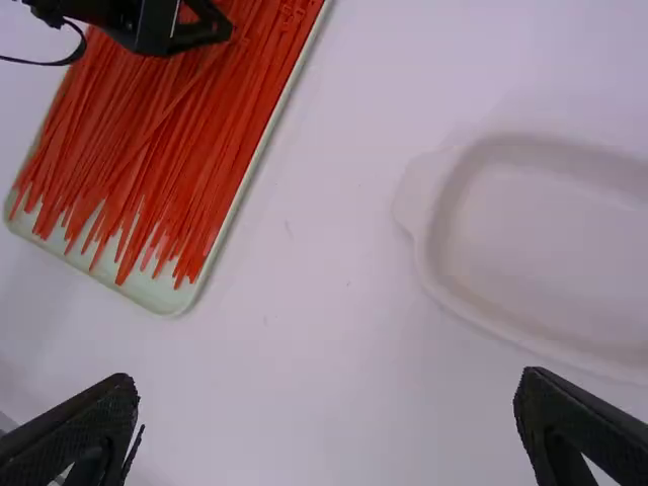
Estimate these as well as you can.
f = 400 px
[request] How far back from the lens is the spot at (24, 366)? In meters, please.
[reply] 0.401
[request] What distance separates the spot at (304, 62) from the camera? In meters, please.
[reply] 0.368
[request] Calculate the distance from the spot at (24, 366) to the spot at (211, 250). In meters, please.
[reply] 0.239
[request] Measure the straight-line distance from the spot at (421, 438) to the spot at (304, 62). In meters, please.
[reply] 0.337
[request] Say which is more distant from the camera: the spot at (421, 438) or the spot at (246, 199).
[reply] spot at (246, 199)
[request] How far does the camera sit from the spot at (211, 250)? In meters, please.
[reply] 0.359
[request] Depth estimate for the spot at (456, 325), please. In meters, please.
[reply] 0.304
[request] What's the depth to the spot at (556, 49)? In meters, please.
[reply] 0.316
